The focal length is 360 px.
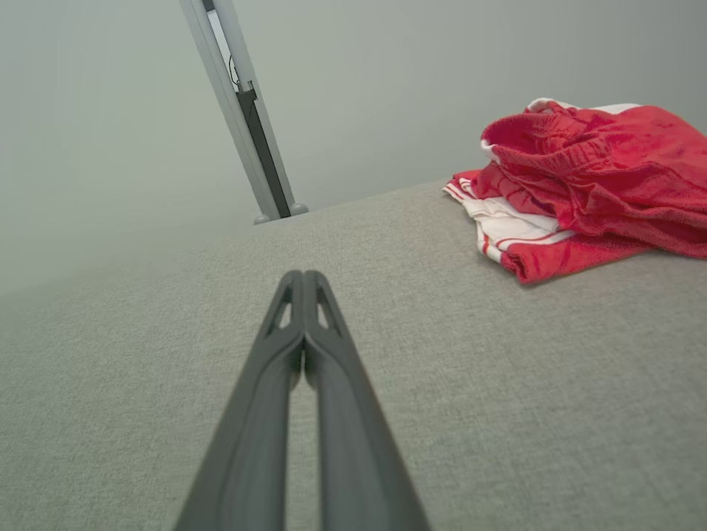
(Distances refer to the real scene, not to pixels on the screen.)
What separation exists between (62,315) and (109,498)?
0.26 metres

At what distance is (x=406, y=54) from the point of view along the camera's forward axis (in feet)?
2.30

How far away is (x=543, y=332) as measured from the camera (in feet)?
0.72

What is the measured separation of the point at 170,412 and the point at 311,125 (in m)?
0.66

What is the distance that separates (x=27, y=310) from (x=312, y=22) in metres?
0.64

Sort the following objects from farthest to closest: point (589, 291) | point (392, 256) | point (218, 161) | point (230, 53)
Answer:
point (218, 161)
point (230, 53)
point (392, 256)
point (589, 291)

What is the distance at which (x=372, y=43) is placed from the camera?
0.68m

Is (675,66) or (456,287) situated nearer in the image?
(456,287)

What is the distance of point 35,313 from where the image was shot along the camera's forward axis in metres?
0.36

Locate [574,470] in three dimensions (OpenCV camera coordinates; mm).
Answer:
(96, 89, 159)

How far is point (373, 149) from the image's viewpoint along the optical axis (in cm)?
78.3

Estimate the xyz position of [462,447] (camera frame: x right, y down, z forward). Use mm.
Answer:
(52, 87, 172)

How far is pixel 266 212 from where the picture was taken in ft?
2.71

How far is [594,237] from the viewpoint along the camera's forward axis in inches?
10.40

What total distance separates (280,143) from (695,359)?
2.355 feet

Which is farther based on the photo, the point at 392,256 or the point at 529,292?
the point at 392,256

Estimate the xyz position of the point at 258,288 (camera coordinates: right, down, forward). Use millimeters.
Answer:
(-84, 20, 305)

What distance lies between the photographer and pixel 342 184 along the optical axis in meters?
0.82

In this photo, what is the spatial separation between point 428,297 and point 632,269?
130 mm

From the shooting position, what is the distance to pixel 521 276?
25.1 cm

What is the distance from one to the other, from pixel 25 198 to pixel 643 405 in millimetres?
1059

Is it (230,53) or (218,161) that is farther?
(218,161)

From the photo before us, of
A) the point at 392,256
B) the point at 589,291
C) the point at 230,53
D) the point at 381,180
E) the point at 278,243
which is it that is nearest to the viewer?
the point at 589,291
